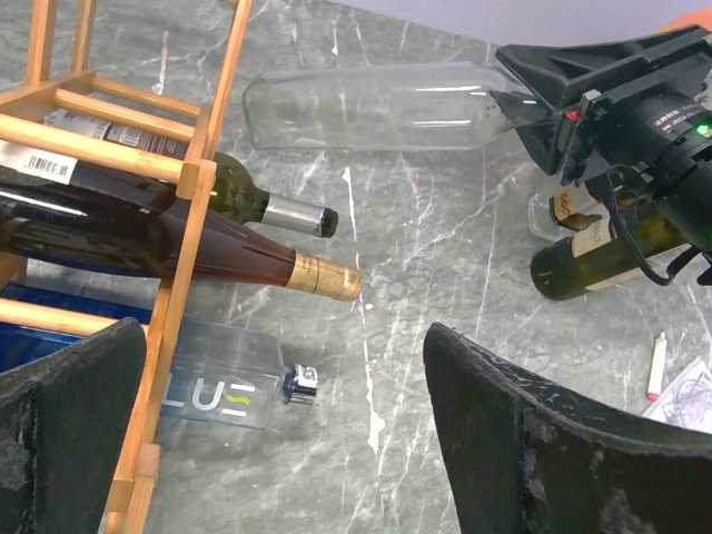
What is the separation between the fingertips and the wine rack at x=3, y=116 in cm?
19.2cm

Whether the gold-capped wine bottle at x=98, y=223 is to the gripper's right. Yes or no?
No

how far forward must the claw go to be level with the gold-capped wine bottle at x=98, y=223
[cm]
13.2cm

